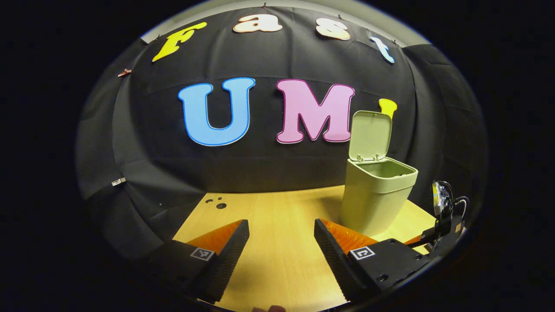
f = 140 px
Let me know whether the desktop located at (277, 216) is farther from the camera than 1100 millimeters. Answer yes or no.
No.

Let me know whether the surface at (384, 190) is farther from the camera than 500 millimeters. Answer yes or no.
No.

Let me know whether the surface at (223, 145) is farther from the camera than 1100 millimeters. Answer yes or no.
No.

Let me know whether the surface at (221, 259) is farther from the camera than 34 millimeters. Answer yes or no.
Yes.

Let me know whether the surface at (358, 189) is farther from the camera than 300 millimeters. Answer yes or no.
Yes.

Let me know whether the surface at (377, 170) is farther from the camera than 800 millimeters. Answer yes or no.
No.

Seen from the camera, which is farther off, the surface at (269, 141) or the surface at (295, 171)?
The surface at (295, 171).

